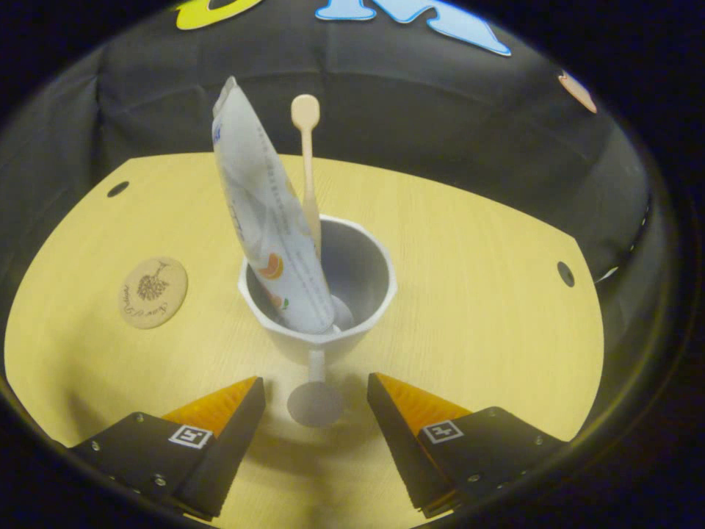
The spot at pixel (259, 141) or the spot at pixel (244, 351), farther from camera?
A. the spot at pixel (259, 141) B. the spot at pixel (244, 351)

B. the spot at pixel (244, 351)

What's the depth to the spot at pixel (496, 228)?
A. 111.7 centimetres B. 206.1 centimetres C. 60.5 centimetres D. 32.8 centimetres

D. 32.8 centimetres

Checking: how far is the spot at pixel (460, 260) from my camera right now?
A. 16.2 centimetres B. 9.7 centimetres C. 27.0 centimetres D. 45.0 centimetres

C. 27.0 centimetres

How far is the spot at pixel (206, 296) from the spot at pixel (485, 137)?
A. 112.8 centimetres B. 76.9 centimetres C. 52.4 centimetres

C. 52.4 centimetres

From the camera's point of view, is the spot at pixel (206, 296) or the spot at pixel (485, 137) farther away?
A. the spot at pixel (206, 296) B. the spot at pixel (485, 137)

B. the spot at pixel (485, 137)

